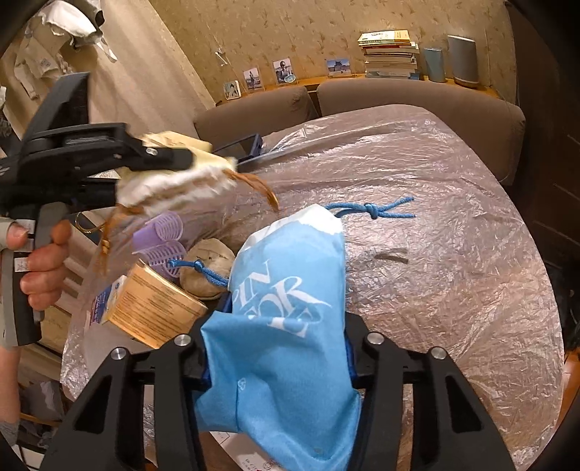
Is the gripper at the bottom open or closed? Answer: The gripper is open, with its black jaws apart on either side of the blue packet.
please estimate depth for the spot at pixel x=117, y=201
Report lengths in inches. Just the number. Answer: 4.7
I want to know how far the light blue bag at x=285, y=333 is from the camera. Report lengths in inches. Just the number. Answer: 2.9
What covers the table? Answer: The table is covered with a shiny, wrinkled, see-through plastic sheet.
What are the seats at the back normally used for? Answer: They are normally used for sitting on.
